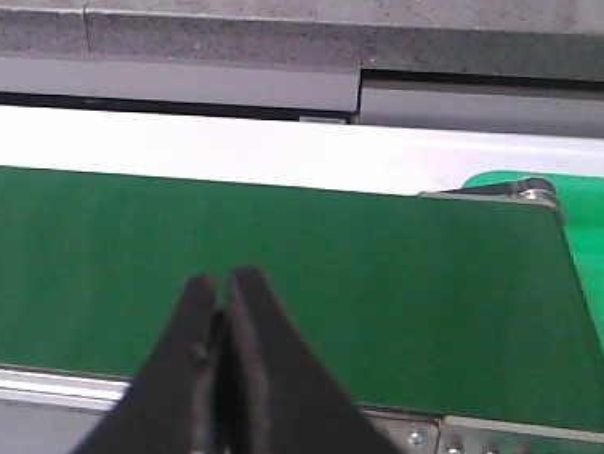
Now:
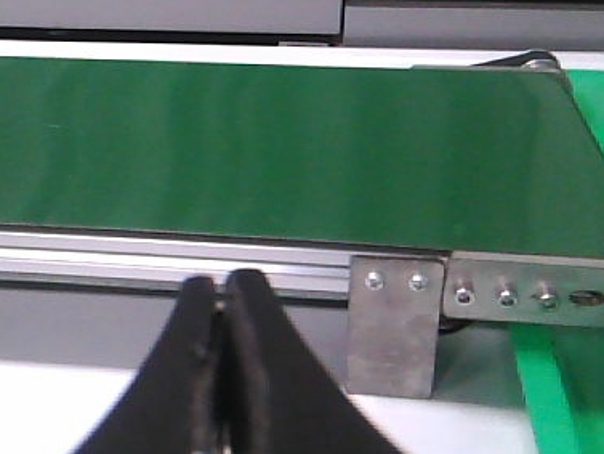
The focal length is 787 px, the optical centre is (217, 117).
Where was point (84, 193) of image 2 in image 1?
[130, 337]
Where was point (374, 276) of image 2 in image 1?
hidden
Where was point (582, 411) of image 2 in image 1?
out of view
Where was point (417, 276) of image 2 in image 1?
[415, 434]
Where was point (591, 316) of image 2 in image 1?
out of view
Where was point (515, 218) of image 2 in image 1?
[501, 380]
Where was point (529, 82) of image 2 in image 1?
[524, 219]
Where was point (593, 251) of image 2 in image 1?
[565, 420]
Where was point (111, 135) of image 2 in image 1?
[151, 268]
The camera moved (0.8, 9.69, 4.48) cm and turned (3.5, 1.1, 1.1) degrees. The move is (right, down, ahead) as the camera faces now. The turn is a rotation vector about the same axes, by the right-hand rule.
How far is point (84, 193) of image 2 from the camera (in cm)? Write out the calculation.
Same point in image 1: (130, 337)
Lens distortion: small
With the camera's turn undone = (130, 337) rotated by (-3.5, -1.1, -1.1) degrees = (118, 392)
Disparity in y = 392 - 193 = 199 px
Pixels from centre = 392 - 117 = 275 px
Depth = (focal length * move down - pixels from centre * move ahead) / disparity = (787 * 9.69 - 275 * 4.48) / 199 = (7626.03 - 1232) / 199 = 6394.03 / 199 = 32.1 cm
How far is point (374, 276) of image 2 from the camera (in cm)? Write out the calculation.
Same point in image 1: hidden, so can't triangulate
Depth ~ 29.1 cm
